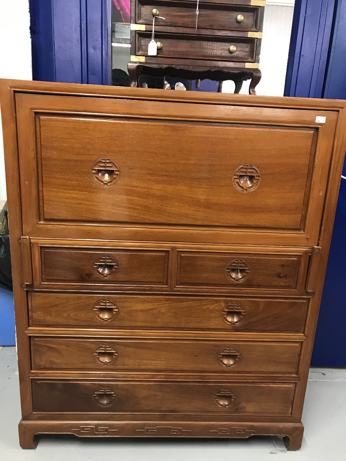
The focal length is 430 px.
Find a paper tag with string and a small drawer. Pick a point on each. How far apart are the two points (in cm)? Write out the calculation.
Paper tag with string: at (152, 41), depth: about 125.0 cm
Small drawer: at (167, 312), depth: about 129.9 cm
Offset across the image: about 79.8 cm
Depth offset = 129.9 - 125.0 = 4.9 cm
Distance = sqrt(offset across the image^2 + depth offset^2) = sqrt(79.8^2 + 4.9^2) = 80.0 cm
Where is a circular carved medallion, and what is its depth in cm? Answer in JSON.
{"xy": [105, 172], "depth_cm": 119.8}
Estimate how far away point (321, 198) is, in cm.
123.9
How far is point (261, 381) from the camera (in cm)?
137.1
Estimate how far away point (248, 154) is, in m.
1.199
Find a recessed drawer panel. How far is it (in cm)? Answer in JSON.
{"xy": [175, 175], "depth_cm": 120.1}
